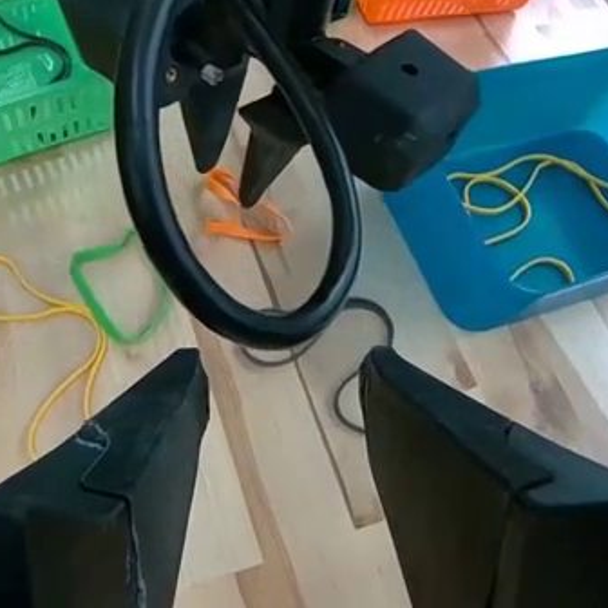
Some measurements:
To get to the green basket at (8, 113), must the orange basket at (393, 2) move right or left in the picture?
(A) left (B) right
A
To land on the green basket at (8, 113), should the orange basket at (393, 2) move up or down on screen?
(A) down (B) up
A
